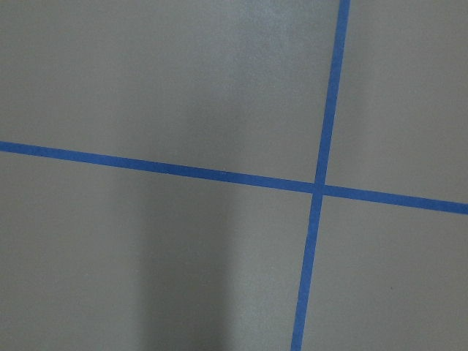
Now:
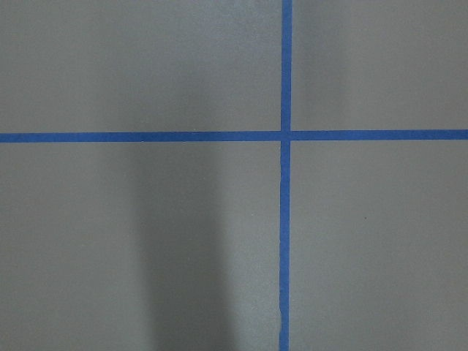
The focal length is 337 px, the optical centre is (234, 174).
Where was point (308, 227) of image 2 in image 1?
[329, 289]
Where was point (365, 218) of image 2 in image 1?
[392, 288]
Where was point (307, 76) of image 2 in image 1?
[349, 130]
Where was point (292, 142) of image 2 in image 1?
[324, 196]
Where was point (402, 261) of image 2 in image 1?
[425, 339]
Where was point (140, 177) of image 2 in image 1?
[158, 211]
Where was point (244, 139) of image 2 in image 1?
[274, 186]
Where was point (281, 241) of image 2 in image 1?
[298, 300]
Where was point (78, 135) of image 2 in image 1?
[99, 157]
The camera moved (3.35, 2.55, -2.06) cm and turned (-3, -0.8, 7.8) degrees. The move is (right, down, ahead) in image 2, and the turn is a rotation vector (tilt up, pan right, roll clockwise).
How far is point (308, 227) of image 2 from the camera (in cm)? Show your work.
In image 1: (329, 289)
Lens distortion: small
Corrected for the turn = (329, 289) rotated by (3, 0.8, -7.8) degrees = (346, 256)
Shift in x = 346 − 308 = 38 px
Pixels from centre = 346 − 234 = 112 px
Depth = (focal length × move right − pixels from centre × move ahead) / shift = (337 × 3.35 − 112 × (-2.06)) / 38 = (1128.95 − (-230.72)) / 38 = 1359.67 / 38 = 35.8 cm
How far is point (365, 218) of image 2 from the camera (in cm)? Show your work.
In image 1: (392, 288)
Lens distortion: small
Corrected for the turn = (392, 288) rotated by (3, 0.8, -7.8) degrees = (408, 247)
Shift in x = 408 − 365 = 43 px
Pixels from centre = 408 − 234 = 174 px
Depth = (focal length × move right − pixels from centre × move ahead) / shift = (337 × 3.35 − 174 × (-2.06)) / 43 = (1128.95 − (-358.44)) / 43 = 1487.39 / 43 = 34.6 cm
